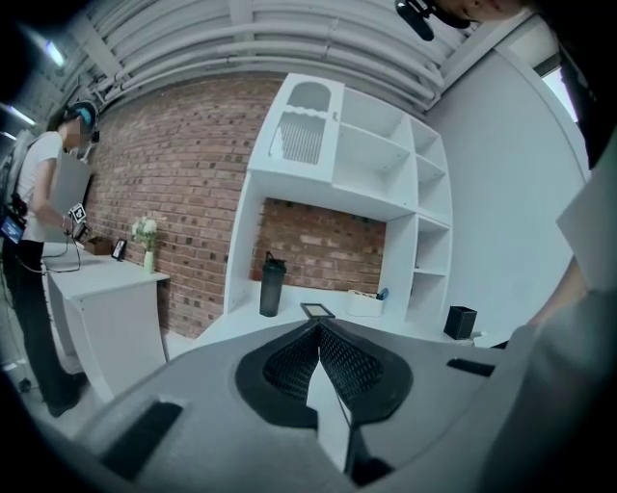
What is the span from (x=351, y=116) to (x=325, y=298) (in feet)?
3.492

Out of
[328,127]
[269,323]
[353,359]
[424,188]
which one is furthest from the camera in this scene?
[424,188]

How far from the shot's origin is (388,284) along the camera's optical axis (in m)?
0.673

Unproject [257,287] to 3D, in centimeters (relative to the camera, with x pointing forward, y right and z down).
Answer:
(66.8, -26.5, 19.9)

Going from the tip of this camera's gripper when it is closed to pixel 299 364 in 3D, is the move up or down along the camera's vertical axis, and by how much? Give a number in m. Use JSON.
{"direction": "down", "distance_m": 0.020}

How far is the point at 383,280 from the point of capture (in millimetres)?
719

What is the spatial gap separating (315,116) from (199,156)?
765mm

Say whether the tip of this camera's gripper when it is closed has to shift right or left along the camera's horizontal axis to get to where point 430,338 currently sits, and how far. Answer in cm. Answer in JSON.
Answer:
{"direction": "right", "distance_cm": 43.2}

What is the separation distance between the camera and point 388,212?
632 millimetres

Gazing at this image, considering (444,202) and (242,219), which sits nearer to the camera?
(242,219)

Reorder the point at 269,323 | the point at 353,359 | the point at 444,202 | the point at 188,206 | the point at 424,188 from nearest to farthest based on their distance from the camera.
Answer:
1. the point at 353,359
2. the point at 269,323
3. the point at 444,202
4. the point at 188,206
5. the point at 424,188

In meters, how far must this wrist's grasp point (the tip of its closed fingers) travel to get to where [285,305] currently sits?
0.572

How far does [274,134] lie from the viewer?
1.486 ft

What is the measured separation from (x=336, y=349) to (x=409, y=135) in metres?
0.965

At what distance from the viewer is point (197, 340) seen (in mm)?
259

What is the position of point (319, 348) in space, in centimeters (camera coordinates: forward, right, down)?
(9.6, 0.5, 7.7)

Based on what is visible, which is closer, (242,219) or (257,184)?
(242,219)

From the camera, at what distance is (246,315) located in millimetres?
461

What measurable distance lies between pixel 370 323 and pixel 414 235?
419mm

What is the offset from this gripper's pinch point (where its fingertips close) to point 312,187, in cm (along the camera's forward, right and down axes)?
(41.8, -0.7, -27.8)

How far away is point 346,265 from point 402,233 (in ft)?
1.115

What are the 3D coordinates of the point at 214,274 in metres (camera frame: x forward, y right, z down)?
(0.702, -0.535, 0.156)

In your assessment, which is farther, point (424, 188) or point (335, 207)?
point (424, 188)

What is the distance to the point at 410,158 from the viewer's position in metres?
0.576

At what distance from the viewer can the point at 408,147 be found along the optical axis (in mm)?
585

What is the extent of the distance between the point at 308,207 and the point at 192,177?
74.9 cm

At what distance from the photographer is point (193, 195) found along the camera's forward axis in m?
0.693
